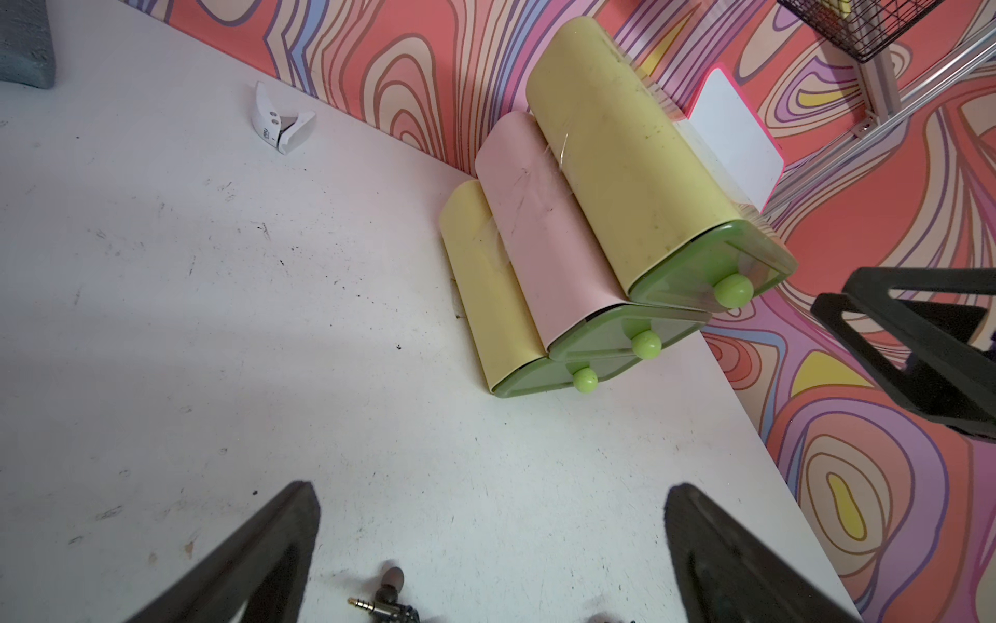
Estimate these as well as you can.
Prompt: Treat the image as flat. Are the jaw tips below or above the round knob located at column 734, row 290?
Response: below

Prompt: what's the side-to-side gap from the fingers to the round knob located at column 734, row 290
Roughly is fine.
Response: right by 166 mm

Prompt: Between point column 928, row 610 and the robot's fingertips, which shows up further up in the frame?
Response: the robot's fingertips

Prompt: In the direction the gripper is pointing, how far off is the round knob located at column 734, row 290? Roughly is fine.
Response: 161 mm

